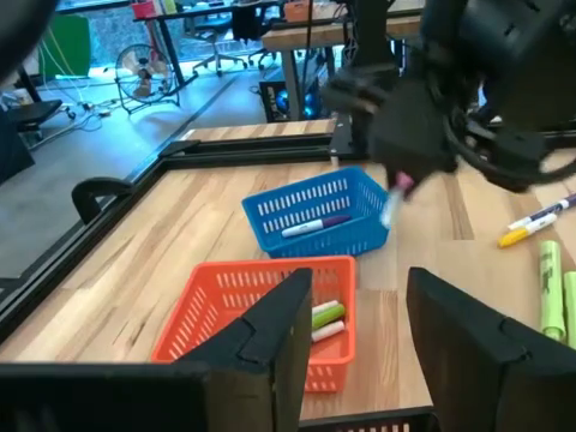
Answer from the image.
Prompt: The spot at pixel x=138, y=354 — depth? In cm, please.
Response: 37.7 cm.

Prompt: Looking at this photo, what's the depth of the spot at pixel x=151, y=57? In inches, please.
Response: 177.2 in.

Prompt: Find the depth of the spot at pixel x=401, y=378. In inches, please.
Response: 11.8 in.

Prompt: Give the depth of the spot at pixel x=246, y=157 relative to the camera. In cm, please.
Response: 68.0 cm.

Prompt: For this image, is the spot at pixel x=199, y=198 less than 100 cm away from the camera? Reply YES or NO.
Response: YES.

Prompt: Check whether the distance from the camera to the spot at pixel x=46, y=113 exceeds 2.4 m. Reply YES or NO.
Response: YES.

